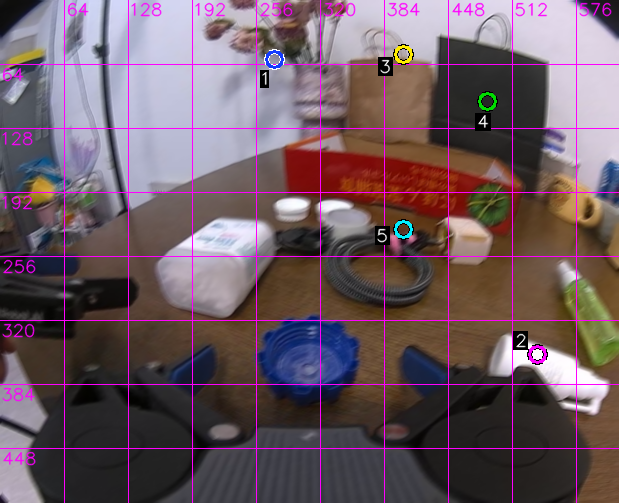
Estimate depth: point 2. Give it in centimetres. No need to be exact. 13 cm
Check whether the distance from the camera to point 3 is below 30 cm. no
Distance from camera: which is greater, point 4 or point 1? point 1
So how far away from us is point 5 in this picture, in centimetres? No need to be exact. 32 cm
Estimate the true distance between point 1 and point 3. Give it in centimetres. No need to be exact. 38 cm
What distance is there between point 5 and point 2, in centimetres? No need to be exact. 22 cm
